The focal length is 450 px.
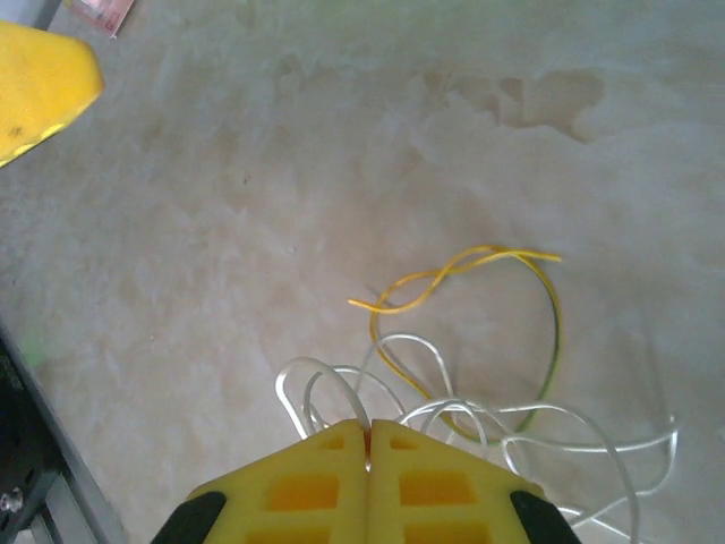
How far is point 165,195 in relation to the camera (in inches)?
11.12

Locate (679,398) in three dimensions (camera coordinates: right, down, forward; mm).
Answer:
(93, 36, 130)

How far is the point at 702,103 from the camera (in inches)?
5.64

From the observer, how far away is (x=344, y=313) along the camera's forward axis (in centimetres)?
19.5

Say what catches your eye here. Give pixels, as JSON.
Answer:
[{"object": "yellow-green wire", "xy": [556, 322]}]

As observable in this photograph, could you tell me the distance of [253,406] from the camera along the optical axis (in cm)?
20.9

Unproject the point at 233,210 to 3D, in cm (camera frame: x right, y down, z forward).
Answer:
(-7.1, -3.7, 24.6)

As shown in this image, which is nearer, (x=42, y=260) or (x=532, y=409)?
(x=532, y=409)

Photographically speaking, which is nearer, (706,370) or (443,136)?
(706,370)

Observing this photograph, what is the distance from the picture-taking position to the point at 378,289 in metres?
0.189

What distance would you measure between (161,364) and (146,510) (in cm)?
7.5

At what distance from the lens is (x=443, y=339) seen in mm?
170

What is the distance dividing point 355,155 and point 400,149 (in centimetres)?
2.4

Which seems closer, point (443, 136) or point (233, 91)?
point (443, 136)

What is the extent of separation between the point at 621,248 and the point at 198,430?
0.205 m

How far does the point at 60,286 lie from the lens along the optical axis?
12.79 inches

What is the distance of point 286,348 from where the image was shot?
0.207 meters

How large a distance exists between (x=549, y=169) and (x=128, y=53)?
1.132 feet
